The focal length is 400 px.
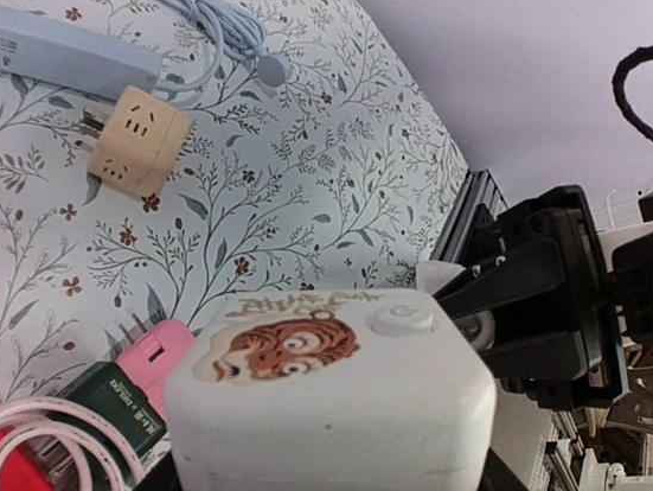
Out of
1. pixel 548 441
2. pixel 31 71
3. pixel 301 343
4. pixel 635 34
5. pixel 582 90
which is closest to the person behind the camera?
pixel 301 343

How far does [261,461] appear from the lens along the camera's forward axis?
58 mm

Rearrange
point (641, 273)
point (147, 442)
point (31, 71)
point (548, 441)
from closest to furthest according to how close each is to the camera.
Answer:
point (641, 273) → point (147, 442) → point (31, 71) → point (548, 441)

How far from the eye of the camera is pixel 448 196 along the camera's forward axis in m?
0.638

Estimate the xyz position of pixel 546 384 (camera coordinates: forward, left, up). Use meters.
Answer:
(0.160, -0.101, -0.065)

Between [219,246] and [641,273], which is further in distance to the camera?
[219,246]

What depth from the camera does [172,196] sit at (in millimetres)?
318

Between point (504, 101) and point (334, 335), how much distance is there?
2.439 ft

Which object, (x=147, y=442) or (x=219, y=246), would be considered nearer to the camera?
(x=147, y=442)

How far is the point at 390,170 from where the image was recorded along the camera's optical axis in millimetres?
542

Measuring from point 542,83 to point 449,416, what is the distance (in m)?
0.746

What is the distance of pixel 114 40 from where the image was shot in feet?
0.856

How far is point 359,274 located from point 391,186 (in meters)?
0.149

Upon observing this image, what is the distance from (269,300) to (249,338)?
2.2 cm

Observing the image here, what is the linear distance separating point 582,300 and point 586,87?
0.646 metres

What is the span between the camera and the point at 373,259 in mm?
470

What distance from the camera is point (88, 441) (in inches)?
6.45

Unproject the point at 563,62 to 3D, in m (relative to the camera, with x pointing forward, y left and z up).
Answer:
(0.576, -0.416, 0.320)

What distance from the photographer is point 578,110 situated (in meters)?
0.615

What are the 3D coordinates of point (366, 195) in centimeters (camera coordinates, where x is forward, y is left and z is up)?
(49.0, -4.9, 6.1)

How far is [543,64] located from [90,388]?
0.770 metres

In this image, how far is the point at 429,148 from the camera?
0.638 m

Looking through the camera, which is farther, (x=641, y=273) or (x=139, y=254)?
(x=139, y=254)
